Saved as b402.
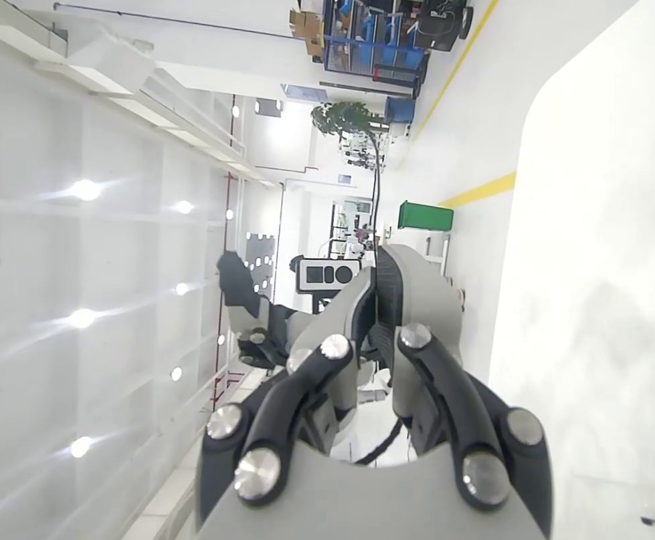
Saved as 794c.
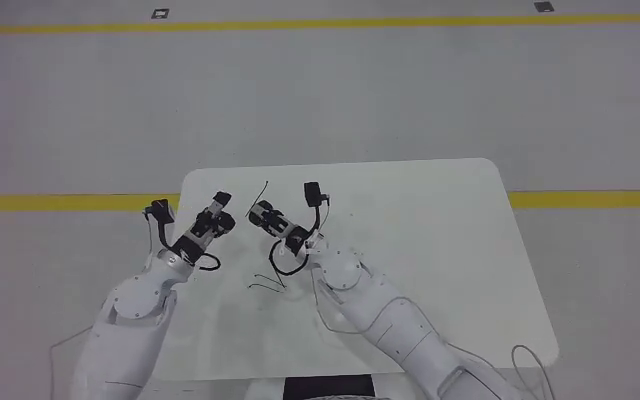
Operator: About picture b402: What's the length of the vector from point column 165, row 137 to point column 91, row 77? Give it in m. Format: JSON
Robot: {"estimate_m": 1.36}
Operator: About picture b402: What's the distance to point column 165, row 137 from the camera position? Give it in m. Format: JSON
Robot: {"estimate_m": 5.60}
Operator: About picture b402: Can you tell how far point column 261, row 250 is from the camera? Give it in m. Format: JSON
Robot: {"estimate_m": 7.51}
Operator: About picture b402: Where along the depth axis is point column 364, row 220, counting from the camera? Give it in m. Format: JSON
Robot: {"estimate_m": 6.43}
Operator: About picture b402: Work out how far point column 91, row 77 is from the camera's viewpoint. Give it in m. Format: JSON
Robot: {"estimate_m": 4.27}
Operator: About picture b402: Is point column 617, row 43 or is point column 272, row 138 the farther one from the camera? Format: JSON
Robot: {"estimate": "point column 272, row 138"}
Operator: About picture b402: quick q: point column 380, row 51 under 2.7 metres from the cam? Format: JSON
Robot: {"estimate": false}
